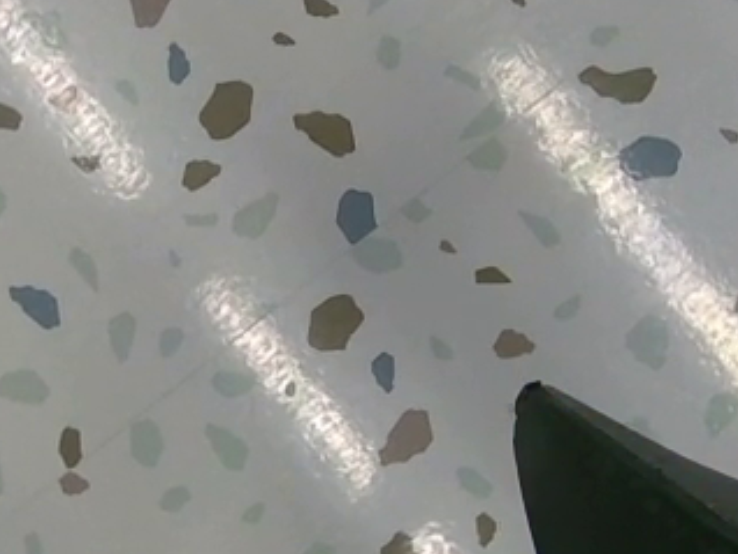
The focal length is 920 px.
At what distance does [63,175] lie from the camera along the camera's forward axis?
0.278 m

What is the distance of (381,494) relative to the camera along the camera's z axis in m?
0.279

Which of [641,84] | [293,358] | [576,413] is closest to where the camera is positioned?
[576,413]

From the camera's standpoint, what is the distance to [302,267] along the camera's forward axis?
0.273 metres

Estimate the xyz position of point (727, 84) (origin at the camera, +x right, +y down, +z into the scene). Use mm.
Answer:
(94, -51, 254)

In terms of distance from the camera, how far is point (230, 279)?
0.906 ft

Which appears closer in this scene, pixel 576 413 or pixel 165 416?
pixel 576 413

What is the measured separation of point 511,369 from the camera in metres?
0.270

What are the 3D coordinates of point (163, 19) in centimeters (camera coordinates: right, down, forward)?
(-6.1, -7.7, 26.9)

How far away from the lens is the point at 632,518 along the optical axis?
0.355 ft

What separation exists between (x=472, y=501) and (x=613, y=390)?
5.2cm

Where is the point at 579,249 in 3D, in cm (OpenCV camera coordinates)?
(5.8, -0.8, 26.3)

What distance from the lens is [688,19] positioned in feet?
0.830

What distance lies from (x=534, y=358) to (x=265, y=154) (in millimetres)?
98

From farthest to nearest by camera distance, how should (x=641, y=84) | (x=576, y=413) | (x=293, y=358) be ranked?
1. (x=293, y=358)
2. (x=641, y=84)
3. (x=576, y=413)

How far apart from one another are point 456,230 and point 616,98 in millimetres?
55

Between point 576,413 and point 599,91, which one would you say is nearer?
point 576,413

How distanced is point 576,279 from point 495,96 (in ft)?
0.184

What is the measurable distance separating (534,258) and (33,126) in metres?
0.158

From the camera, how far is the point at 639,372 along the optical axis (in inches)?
10.46

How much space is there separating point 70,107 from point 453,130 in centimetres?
11.7

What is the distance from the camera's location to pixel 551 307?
0.266 metres

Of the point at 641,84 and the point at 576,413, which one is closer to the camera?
the point at 576,413
